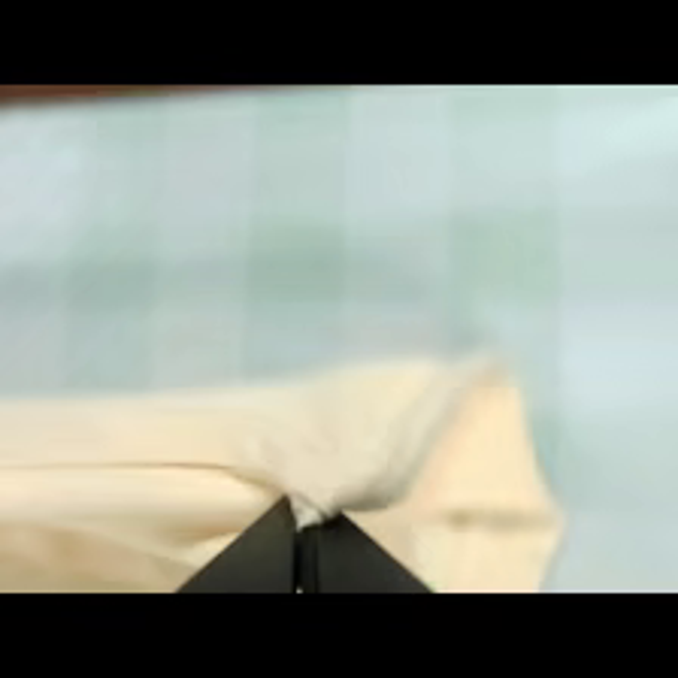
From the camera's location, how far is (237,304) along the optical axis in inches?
11.21

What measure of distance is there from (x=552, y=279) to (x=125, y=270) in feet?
0.569

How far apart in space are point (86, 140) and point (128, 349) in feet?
0.328

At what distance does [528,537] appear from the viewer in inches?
9.61

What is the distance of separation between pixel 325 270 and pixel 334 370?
0.135 ft

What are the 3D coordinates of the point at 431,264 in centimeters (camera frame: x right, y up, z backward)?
(5.4, 4.4, -27.1)

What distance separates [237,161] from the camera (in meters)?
0.296

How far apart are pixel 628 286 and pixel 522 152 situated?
6.5cm

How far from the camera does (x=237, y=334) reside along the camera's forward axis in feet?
0.926

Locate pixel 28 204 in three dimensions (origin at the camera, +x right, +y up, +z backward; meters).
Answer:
(-0.118, 0.077, -0.309)

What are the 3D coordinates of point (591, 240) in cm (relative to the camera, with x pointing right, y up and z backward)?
(11.1, 5.1, -25.9)

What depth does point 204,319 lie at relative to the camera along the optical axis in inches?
11.28

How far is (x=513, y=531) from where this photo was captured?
9.59 inches

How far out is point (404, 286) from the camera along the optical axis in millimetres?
272

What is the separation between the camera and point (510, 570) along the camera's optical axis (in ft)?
0.793

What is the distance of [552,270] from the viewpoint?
261mm

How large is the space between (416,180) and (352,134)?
0.112 ft

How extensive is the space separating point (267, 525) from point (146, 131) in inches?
8.29
